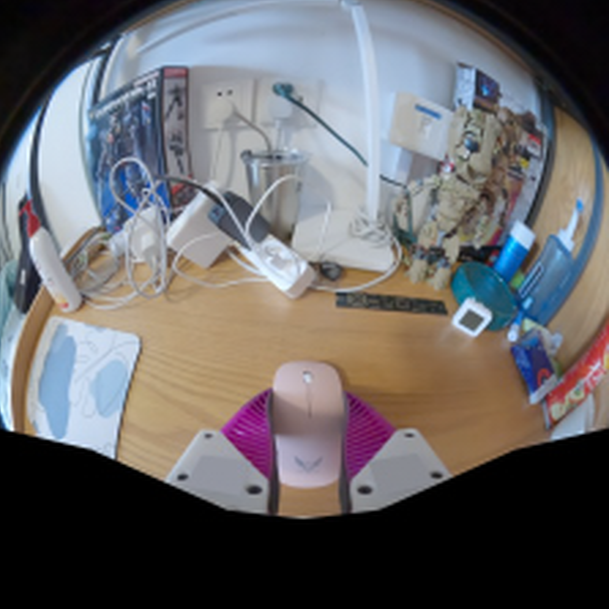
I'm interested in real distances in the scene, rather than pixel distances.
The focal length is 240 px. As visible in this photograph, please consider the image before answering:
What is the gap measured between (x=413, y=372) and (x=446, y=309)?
121mm

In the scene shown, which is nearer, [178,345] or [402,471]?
[402,471]

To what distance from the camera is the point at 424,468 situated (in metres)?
0.064

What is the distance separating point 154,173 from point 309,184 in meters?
0.258

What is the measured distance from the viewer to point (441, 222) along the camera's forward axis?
0.263 m

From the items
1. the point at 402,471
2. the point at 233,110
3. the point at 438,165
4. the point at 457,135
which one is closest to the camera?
the point at 402,471

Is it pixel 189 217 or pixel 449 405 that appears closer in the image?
pixel 449 405

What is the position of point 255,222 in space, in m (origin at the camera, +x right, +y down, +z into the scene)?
(-0.055, -0.092, 0.254)

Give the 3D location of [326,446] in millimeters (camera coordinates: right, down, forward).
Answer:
(14, 91, 133)

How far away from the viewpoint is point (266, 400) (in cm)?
13.3

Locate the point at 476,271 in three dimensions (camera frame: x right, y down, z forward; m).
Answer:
(0.280, -0.053, 0.312)

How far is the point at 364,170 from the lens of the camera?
339mm

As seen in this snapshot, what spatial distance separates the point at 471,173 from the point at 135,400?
433 mm

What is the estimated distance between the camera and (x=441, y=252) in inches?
11.48

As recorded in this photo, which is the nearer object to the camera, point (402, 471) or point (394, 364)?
point (402, 471)

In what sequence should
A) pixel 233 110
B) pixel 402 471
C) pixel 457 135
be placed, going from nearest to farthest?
pixel 402 471 → pixel 457 135 → pixel 233 110

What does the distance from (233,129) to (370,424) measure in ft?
1.344

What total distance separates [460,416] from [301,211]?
0.369 meters

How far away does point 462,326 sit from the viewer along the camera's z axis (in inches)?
10.39

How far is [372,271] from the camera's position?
32.2 centimetres

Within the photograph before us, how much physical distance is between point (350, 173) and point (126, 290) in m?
0.391

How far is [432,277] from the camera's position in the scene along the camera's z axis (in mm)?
315

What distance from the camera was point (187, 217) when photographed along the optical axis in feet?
0.799
